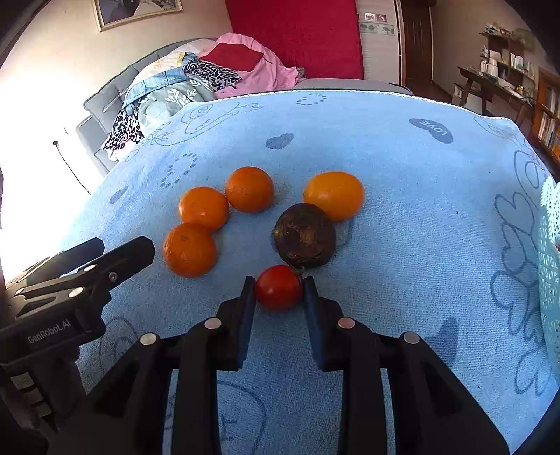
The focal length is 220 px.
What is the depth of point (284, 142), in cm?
23.2
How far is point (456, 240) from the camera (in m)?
0.122
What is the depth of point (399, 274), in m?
0.121
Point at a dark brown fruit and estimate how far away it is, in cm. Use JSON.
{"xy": [305, 240], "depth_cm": 12.7}
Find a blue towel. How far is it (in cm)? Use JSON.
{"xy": [403, 217], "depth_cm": 14.6}
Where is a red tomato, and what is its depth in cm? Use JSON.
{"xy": [279, 287], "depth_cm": 10.8}
